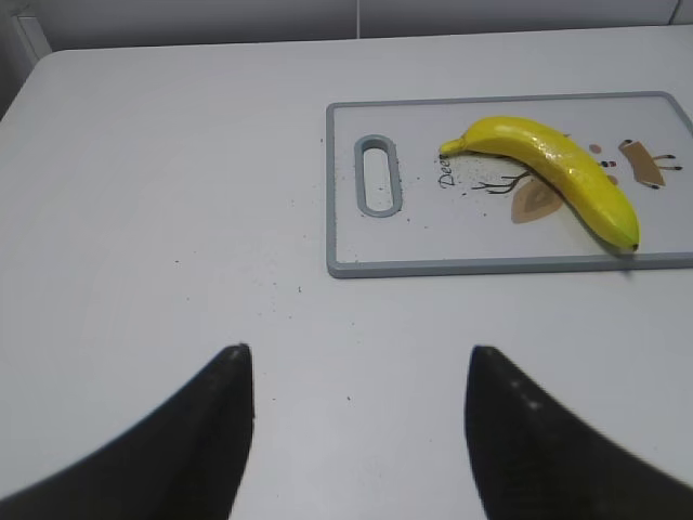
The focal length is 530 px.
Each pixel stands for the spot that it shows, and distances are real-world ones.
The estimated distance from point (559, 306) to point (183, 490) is thirty-seven centimetres.
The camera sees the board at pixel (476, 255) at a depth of forty-three centimetres.
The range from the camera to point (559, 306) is forty centimetres.
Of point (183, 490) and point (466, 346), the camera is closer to point (183, 490).
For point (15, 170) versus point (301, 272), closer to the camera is point (301, 272).
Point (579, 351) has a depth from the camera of thirty-eight centimetres.
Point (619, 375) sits thirty-seven centimetres from the camera.
